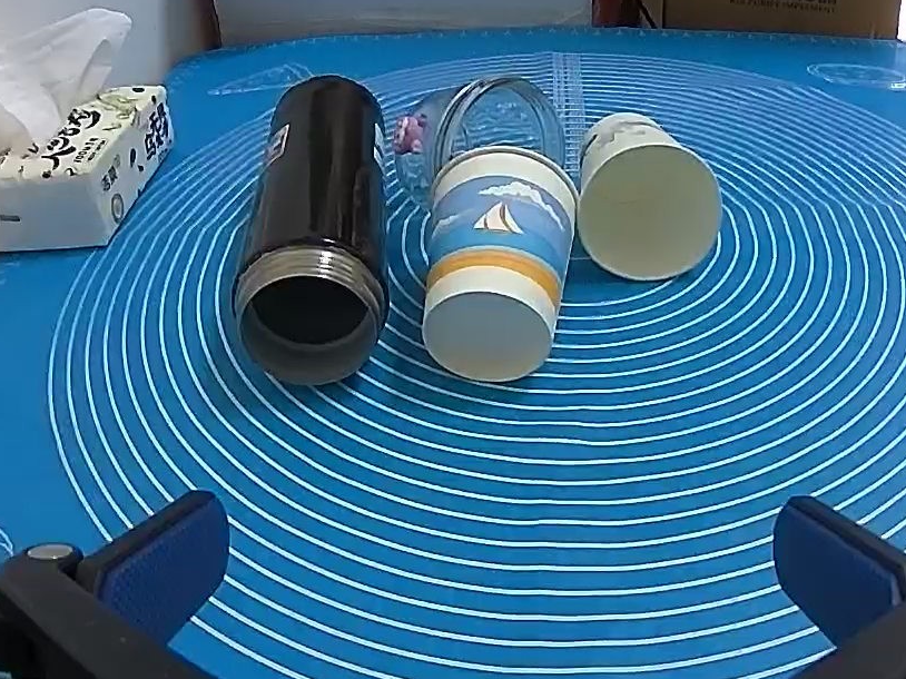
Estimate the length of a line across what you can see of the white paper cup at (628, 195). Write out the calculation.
Real span ≈ 6.6 cm
Endpoints: (580, 193), (719, 201)
Apparent span = √((719 - 580)² + (201 - 193)²) = 139 px
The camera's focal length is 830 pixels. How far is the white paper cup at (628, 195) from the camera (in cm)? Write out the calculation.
Depth = focal length · real span / apparent span = 830 · 6.6 / 139 = 39.4 cm
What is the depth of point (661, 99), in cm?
57.8
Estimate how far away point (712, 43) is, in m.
0.68
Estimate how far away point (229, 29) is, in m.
0.75
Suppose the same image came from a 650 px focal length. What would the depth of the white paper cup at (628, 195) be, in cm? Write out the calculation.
Depth = focal length · real span / apparent span = 650 · 6.6 / 139 = 30.9 cm
